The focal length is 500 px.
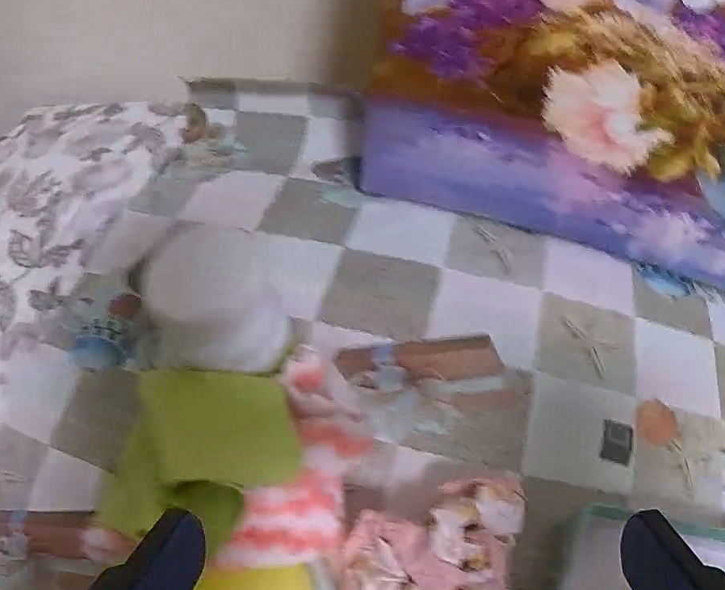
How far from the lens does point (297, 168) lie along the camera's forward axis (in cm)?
38.7

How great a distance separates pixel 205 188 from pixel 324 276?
0.139m

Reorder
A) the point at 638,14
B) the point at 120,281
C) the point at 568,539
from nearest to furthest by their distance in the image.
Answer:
the point at 568,539 < the point at 638,14 < the point at 120,281

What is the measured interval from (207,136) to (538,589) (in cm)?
42.3

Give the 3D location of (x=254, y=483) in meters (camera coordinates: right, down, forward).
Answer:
(-0.039, 0.065, 0.163)

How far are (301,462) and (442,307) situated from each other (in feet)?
0.505

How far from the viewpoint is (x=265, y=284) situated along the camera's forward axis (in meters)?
0.195

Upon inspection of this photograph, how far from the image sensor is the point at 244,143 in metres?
0.405

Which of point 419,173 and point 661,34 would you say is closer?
point 661,34

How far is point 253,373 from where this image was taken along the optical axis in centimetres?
20.3

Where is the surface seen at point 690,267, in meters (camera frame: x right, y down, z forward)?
(0.243, -0.029, 0.312)

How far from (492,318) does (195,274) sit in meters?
0.183

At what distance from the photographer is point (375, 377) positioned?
274 millimetres

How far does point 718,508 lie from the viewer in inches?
8.45

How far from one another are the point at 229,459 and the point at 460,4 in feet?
0.924

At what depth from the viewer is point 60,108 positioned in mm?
493

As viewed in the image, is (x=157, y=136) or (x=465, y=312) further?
(x=157, y=136)

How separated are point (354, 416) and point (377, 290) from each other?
0.432 ft

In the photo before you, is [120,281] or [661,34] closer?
[661,34]

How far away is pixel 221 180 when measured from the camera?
1.253 feet

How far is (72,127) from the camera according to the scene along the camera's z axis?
1.508 feet

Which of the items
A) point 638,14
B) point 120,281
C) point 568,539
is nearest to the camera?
point 568,539

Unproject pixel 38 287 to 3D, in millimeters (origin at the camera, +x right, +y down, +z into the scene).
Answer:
(-250, -16, 323)
